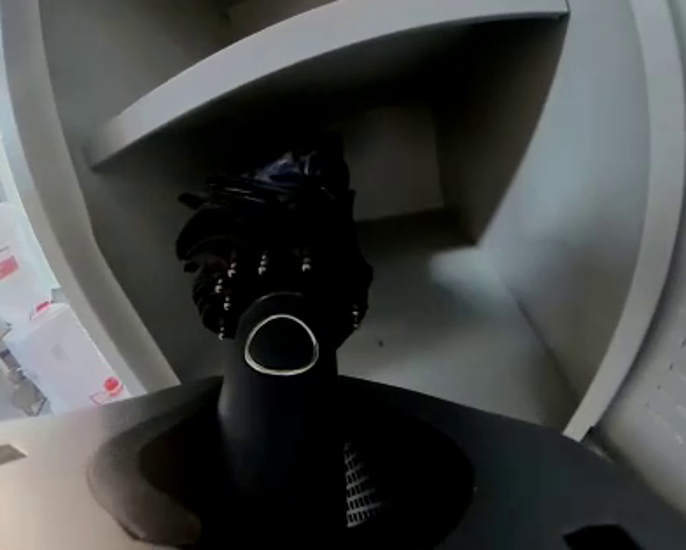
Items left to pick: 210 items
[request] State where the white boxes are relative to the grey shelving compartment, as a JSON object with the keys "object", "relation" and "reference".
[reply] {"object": "white boxes", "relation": "next to", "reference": "grey shelving compartment"}
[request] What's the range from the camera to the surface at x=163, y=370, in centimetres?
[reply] I'd estimate 16.5 centimetres.
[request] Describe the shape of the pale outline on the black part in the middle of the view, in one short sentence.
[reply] The pale outline is a rounded loop, roughly oval.
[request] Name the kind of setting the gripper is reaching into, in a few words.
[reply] A grey shelving unit
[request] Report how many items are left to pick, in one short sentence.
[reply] There are 210 items left to pick.
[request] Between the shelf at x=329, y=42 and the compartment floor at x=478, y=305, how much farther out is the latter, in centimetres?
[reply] Approximately 15.1 centimetres.
